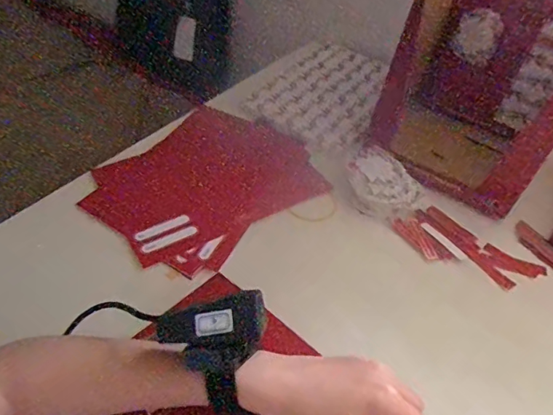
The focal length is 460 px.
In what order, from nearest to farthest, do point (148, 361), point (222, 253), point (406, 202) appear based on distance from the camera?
1. point (148, 361)
2. point (222, 253)
3. point (406, 202)

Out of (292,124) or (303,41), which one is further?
(303,41)

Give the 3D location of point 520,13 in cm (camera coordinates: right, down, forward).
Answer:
(32.0, -25.5, 62.4)

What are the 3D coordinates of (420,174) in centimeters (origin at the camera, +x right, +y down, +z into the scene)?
(18.6, -4.3, 60.5)

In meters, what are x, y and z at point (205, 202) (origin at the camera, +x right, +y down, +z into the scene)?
(-0.086, -0.006, 0.543)

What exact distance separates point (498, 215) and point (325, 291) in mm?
245

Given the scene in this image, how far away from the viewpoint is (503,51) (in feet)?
2.12

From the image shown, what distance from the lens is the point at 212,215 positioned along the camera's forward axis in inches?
20.71

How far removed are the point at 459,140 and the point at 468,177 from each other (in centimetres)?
6.2

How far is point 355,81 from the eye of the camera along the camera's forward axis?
2.475 feet

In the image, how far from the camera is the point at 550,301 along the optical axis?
507 millimetres

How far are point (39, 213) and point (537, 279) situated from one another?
0.56m

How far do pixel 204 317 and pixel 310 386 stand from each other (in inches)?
3.25

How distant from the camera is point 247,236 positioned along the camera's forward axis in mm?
508

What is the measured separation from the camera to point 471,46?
654mm

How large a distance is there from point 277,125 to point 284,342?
0.36 meters

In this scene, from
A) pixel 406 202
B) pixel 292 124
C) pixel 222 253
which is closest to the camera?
pixel 222 253

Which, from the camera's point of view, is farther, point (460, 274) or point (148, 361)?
point (460, 274)

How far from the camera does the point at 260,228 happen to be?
0.52 meters

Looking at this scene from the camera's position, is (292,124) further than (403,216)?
Yes

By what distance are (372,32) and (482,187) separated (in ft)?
1.23

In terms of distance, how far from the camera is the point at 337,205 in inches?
22.42

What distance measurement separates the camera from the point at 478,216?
1.916 feet
